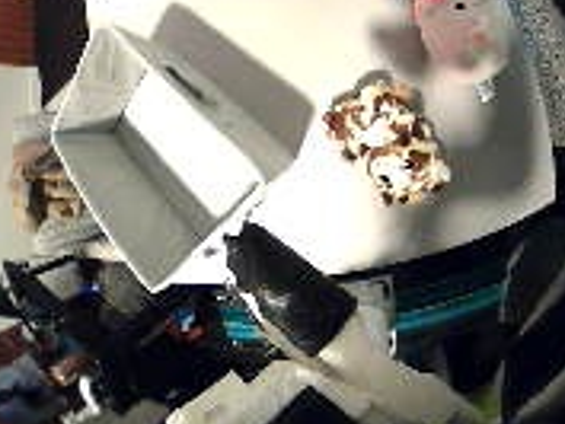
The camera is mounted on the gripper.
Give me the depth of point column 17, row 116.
roughly 125.4 centimetres
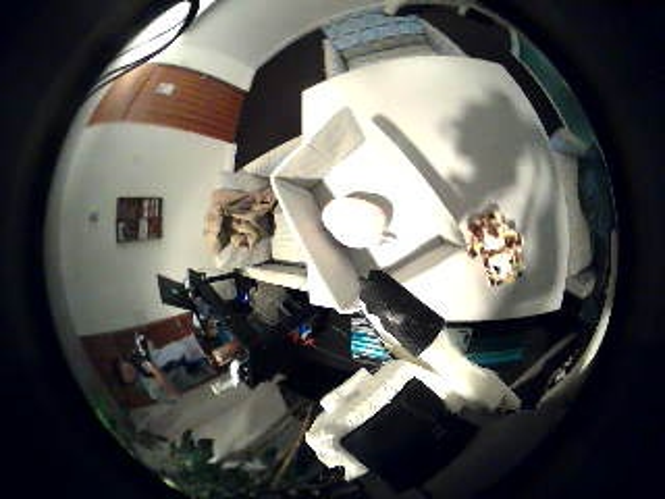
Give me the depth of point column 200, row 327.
roughly 87.8 centimetres
